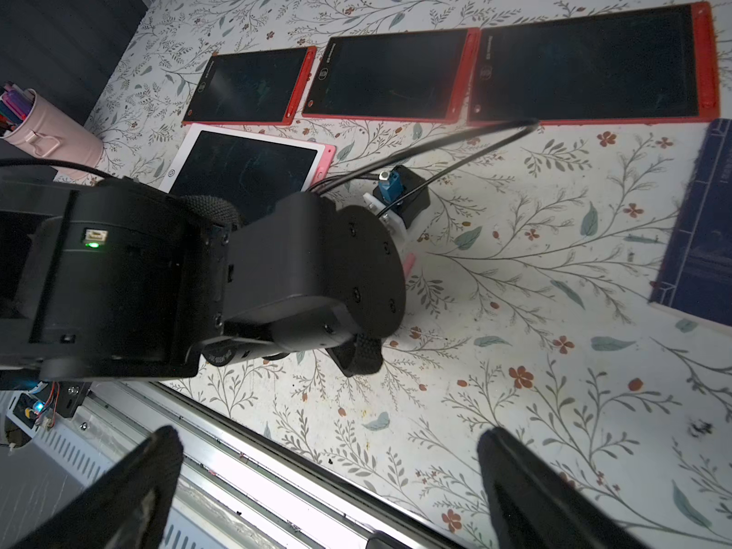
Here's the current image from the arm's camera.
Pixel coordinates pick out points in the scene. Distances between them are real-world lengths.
How far apart, point to point, are the point at (588,287) and the point at (361,158)? Roughly is fine. -> The point at (588,287) and the point at (361,158) are 28 centimeters apart.
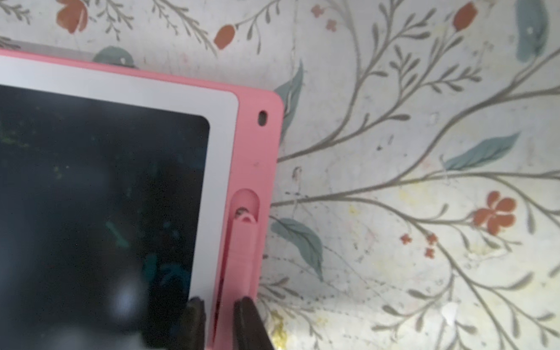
How far apart, point to point, are the point at (512,285) and the point at (134,270)? Roughly is fine. -> The point at (512,285) and the point at (134,270) are 14 centimeters apart.
